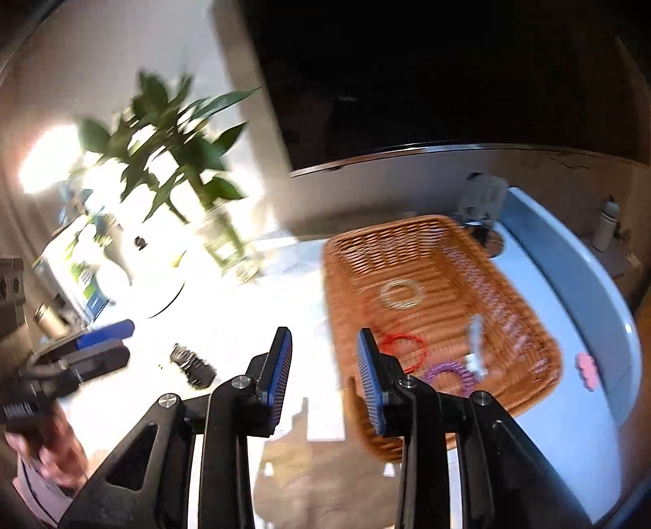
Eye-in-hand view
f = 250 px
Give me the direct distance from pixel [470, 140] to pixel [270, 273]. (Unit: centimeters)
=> Roughly 40.5 cm
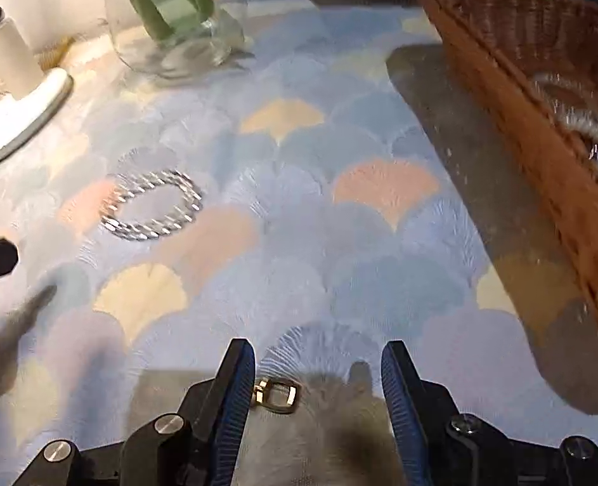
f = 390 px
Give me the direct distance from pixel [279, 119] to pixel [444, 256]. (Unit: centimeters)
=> Roughly 14.8 cm
